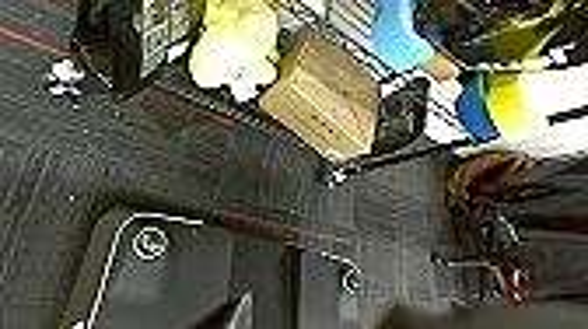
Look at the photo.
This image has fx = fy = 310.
[request] I need the width of the cardboard box at (320, 99).
(A) 21.2 cm
(B) 32.5 cm
[reply] B
